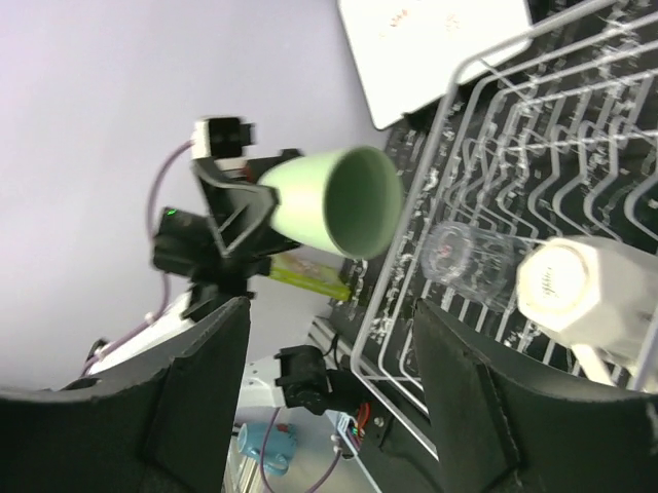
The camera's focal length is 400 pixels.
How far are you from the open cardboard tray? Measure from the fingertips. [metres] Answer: not in frame
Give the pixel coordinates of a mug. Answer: 586,293
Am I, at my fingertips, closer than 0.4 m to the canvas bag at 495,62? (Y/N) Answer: no canvas bag visible
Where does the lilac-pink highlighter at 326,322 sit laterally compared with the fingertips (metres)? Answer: lilac-pink highlighter not visible
